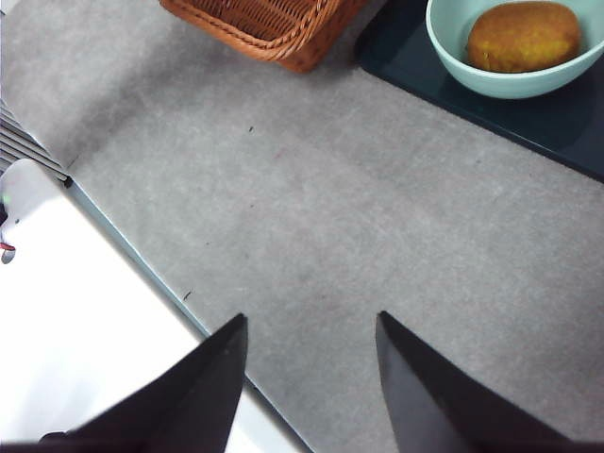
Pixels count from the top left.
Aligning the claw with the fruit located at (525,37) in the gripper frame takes 0.138 meters to the right and 0.086 meters up.
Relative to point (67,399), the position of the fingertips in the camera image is higher.
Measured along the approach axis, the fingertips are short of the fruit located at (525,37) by 0.196 meters.
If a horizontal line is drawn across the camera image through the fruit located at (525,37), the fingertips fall below it.
